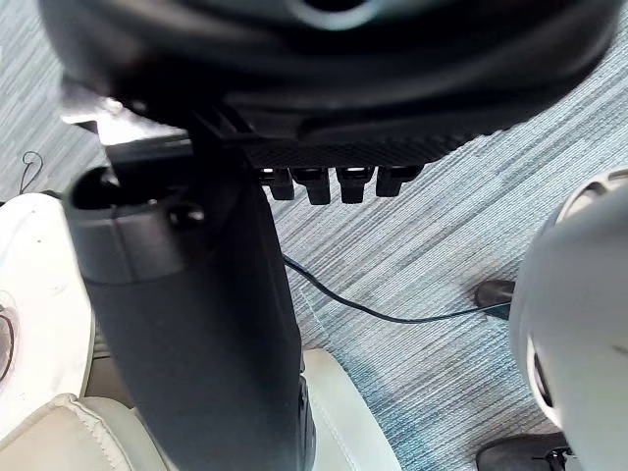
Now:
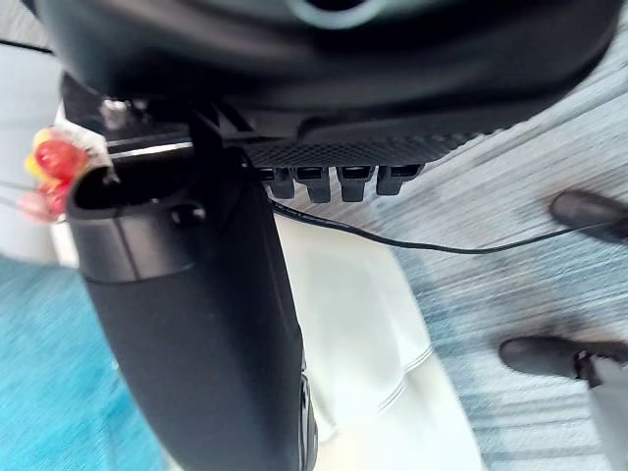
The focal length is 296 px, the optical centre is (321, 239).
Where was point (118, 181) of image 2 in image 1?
on the gripper
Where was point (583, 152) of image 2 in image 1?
[487, 246]
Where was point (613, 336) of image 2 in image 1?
[575, 419]
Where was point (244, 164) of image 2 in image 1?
on the gripper
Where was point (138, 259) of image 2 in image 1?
moved
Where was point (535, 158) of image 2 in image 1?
[449, 255]
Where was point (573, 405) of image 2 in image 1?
out of view
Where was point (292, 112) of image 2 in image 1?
on the gripper
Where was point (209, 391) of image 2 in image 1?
on the gripper
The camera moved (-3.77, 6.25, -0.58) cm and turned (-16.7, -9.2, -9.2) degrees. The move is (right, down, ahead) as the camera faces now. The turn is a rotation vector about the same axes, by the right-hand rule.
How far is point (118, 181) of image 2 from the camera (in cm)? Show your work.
In image 1: it moves with the camera, so can't triangulate
Depth by eye ≈ 5.5 cm
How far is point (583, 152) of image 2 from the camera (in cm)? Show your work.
In image 1: (487, 246)
Lens distortion: small
With the camera's turn undone = (487, 246) rotated by (16.7, 9.2, 9.2) degrees = (565, 189)
Parallax in y = 189 − 152 = 37 px
Pixels from centre = 189 − 239 = -50 px
Depth = (focal length × move down − pixels from centre × move ahead) ÷ parallax = (296 × 6.25 − (-50) × (-0.58)) ÷ 37 = (1850 − 29) ÷ 37 = 1821 ÷ 37 = 49.2 cm
